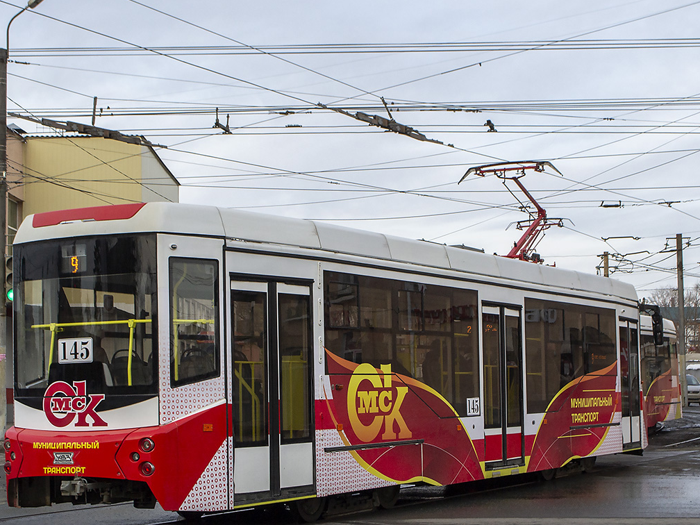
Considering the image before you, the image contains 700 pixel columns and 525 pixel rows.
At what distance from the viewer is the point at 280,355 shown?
371 inches

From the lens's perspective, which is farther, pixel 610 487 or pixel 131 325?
pixel 610 487

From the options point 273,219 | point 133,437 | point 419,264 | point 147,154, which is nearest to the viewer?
point 133,437

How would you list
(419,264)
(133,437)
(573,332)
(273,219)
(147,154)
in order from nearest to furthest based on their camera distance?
(133,437)
(273,219)
(419,264)
(573,332)
(147,154)

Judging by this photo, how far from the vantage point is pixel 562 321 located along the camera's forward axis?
577 inches

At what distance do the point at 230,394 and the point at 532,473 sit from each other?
309 inches

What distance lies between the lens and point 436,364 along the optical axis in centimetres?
1163

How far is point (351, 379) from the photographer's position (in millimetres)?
10270

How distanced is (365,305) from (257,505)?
2.71 metres

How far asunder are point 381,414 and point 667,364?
17166 millimetres

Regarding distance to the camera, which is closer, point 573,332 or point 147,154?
point 573,332

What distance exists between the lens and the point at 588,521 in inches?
399

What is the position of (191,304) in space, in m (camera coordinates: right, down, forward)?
(-1.49, 0.39, 8.71)

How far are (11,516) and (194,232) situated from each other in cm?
453

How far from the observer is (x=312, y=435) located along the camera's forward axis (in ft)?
31.5

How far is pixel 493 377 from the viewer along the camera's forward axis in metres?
12.7

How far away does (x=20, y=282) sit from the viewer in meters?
9.10

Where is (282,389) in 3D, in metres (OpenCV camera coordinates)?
(-0.68, 1.28, 9.37)

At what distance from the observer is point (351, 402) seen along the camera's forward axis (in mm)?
10205

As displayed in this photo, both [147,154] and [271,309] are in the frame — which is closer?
[271,309]

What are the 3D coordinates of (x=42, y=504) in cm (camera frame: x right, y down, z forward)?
(-286, 225, 860)

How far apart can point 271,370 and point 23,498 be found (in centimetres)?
262

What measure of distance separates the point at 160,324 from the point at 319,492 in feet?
8.46
